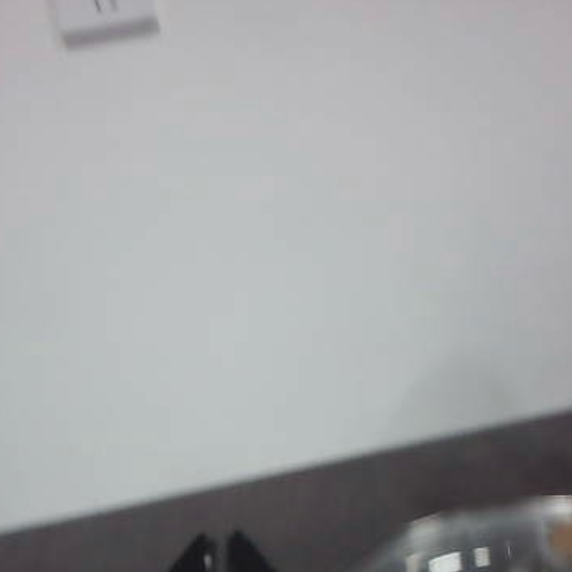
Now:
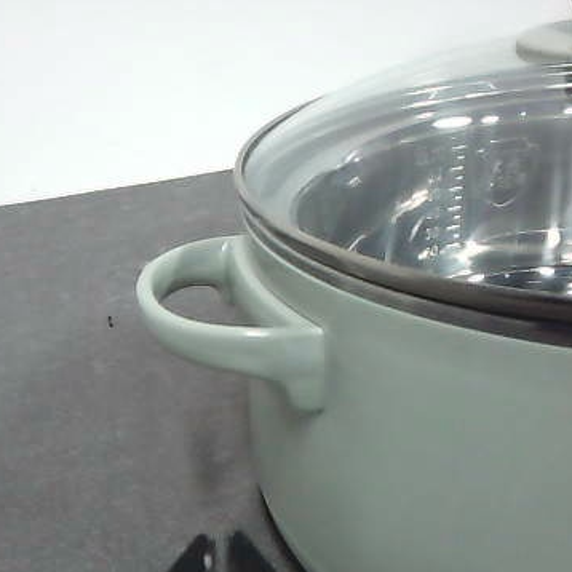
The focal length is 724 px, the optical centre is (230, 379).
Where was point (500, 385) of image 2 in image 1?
out of view
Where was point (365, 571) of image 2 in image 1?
out of view
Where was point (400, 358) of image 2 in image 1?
out of view
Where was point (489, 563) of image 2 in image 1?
out of view
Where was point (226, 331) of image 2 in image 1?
out of view
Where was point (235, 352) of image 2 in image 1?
out of view
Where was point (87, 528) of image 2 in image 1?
out of view
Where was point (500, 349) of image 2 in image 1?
out of view
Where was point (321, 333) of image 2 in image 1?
out of view
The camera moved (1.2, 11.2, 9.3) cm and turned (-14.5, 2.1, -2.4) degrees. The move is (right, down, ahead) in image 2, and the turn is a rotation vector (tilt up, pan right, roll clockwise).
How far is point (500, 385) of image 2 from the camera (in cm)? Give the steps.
In image 1: out of view, so can't triangulate
Depth: about 14.9 cm
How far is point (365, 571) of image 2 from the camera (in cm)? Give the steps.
In image 1: out of view, so can't triangulate
Depth: about 20.9 cm
